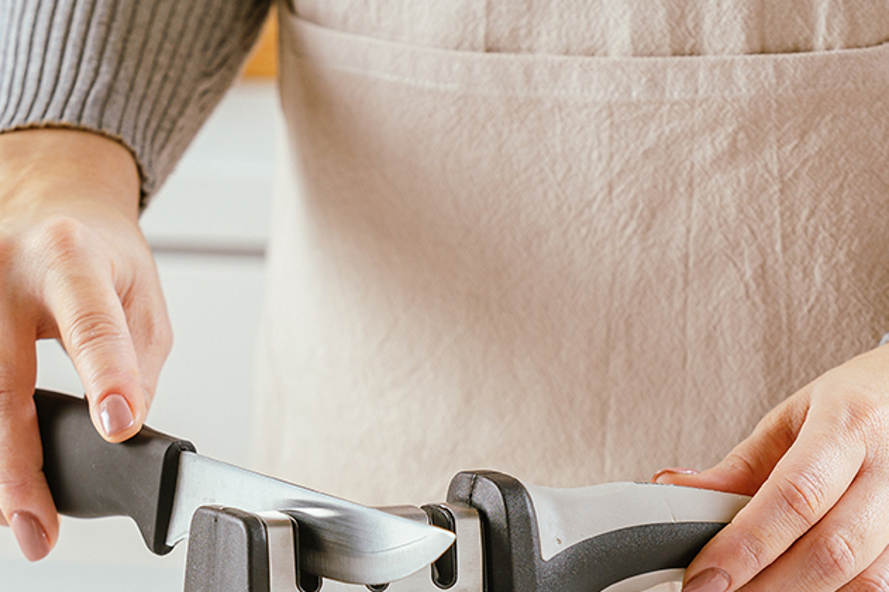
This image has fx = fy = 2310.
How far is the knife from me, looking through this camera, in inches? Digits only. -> 27.7
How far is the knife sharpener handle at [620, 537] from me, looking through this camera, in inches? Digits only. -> 28.0
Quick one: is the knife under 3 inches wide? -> yes
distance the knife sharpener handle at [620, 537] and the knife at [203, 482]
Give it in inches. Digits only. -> 5.1
